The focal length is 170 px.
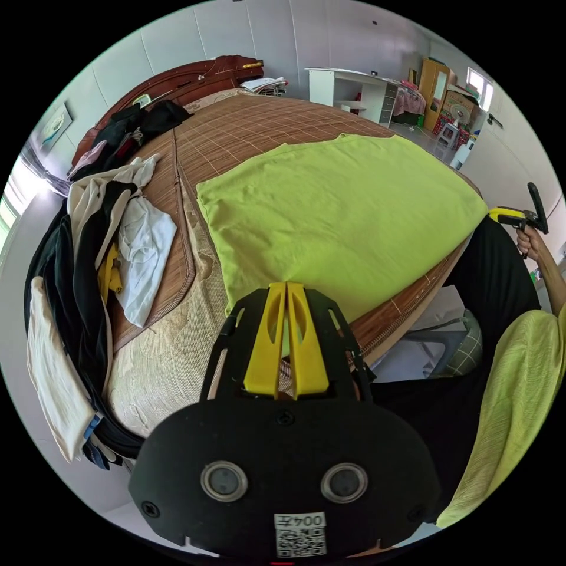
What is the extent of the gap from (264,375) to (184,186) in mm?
464

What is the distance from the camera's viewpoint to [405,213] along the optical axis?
211mm

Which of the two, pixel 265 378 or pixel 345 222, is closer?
pixel 265 378

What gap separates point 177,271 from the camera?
0.238m

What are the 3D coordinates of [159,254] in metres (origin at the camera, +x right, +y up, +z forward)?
(-0.227, 0.060, 0.251)

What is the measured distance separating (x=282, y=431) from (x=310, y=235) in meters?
0.207

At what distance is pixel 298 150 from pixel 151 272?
0.413 m

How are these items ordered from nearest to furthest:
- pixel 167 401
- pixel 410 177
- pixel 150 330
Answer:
1. pixel 167 401
2. pixel 150 330
3. pixel 410 177

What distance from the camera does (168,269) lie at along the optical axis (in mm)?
242

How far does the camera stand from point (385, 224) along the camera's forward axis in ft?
0.672

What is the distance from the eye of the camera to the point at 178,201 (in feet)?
1.027

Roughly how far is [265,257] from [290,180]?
0.184 m

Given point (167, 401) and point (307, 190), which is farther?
point (307, 190)

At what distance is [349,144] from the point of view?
0.319 m

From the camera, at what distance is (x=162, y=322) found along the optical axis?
0.197 meters

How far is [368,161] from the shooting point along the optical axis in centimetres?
28.5

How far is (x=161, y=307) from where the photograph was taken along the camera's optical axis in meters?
0.213

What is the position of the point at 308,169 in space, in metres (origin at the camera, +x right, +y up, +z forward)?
(0.049, 0.239, 0.287)

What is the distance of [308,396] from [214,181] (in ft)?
1.302

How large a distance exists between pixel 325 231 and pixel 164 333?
254 mm

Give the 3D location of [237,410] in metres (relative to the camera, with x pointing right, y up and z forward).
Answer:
(-0.016, -0.042, 0.047)

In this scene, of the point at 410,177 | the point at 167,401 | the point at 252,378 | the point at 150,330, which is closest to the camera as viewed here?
the point at 252,378
